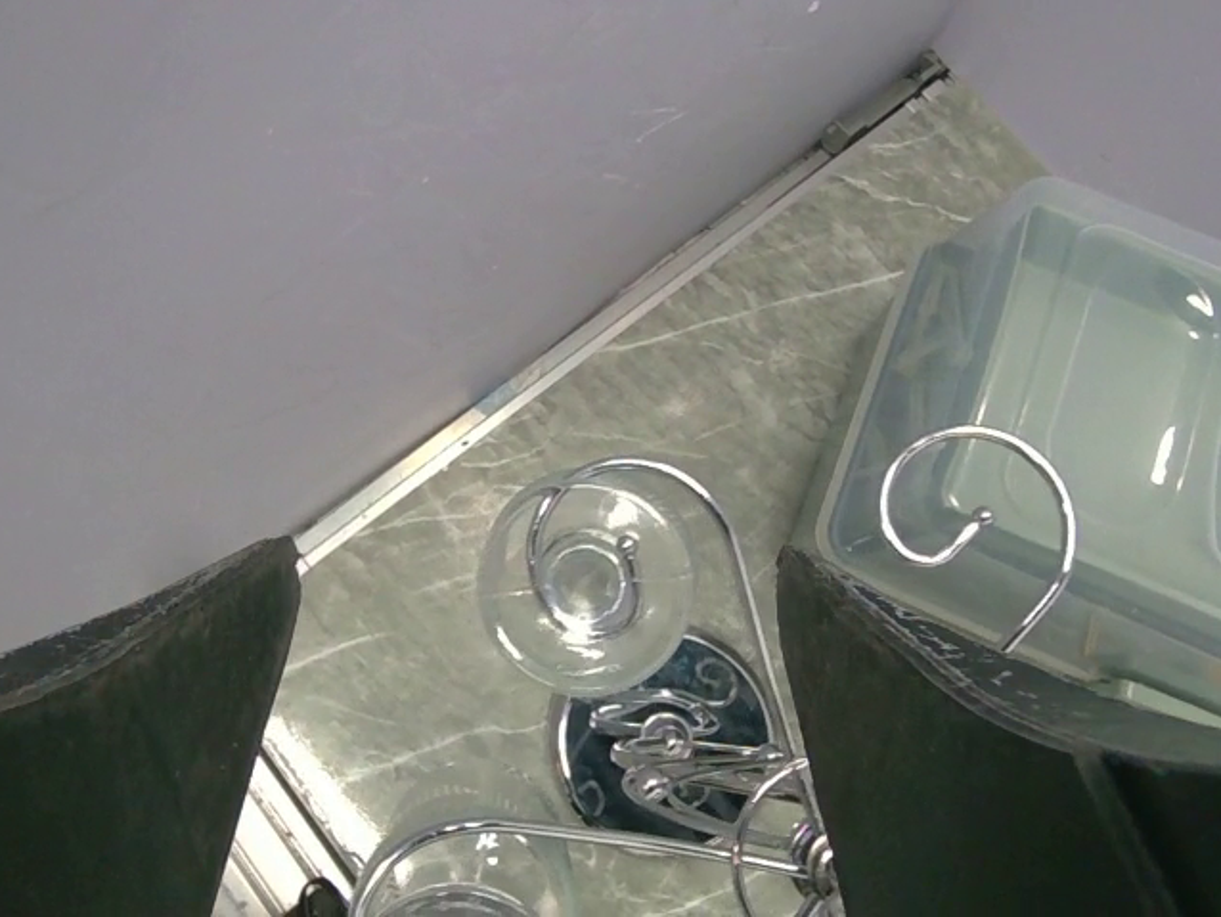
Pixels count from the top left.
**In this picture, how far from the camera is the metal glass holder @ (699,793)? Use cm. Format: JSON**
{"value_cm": 51.4}

